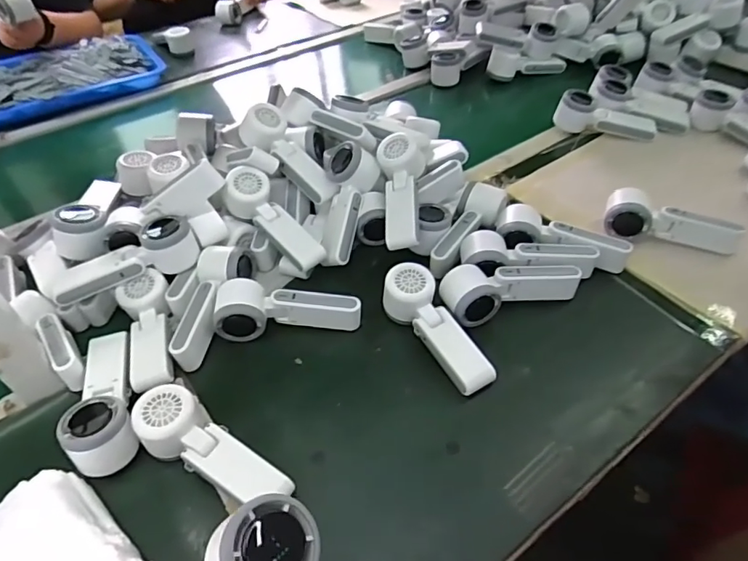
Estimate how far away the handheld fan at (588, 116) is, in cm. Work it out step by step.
Opposite edges: (560, 100), (652, 139)
Actual span ≈ 17.0 cm
Apparent span = √((652 − 560)² + (139 − 100)²) = 100 px
Focal length ≈ 510 px
Depth = focal length × actual span ÷ apparent span = 510 × 17.0 ÷ 100 = 86.7 cm
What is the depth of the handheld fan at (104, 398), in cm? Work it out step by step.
Opposite edges: (91, 339), (105, 476)
Actual span ≈ 14.2 cm
Apparent span = √((105 − 91)² + (476 − 339)²) = 138 px
Depth = focal length × actual span ÷ apparent span = 510 × 14.2 ÷ 138 = 52.5 cm
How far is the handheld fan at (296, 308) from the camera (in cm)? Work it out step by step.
Opposite edges: (214, 309), (361, 309)
Actual span ≈ 17.4 cm
Apparent span = 361 − 214 = 147 px
Depth = focal length × actual span ÷ apparent span = 510 × 17.4 ÷ 147 = 60.4 cm
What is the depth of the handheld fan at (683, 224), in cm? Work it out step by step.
Opposite edges: (605, 207), (740, 241)
Actual span ≈ 18.6 cm
Apparent span = √((740 − 605)² + (241 − 207)²) = 139 px
Depth = focal length × actual span ÷ apparent span = 510 × 18.6 ÷ 139 = 68.2 cm
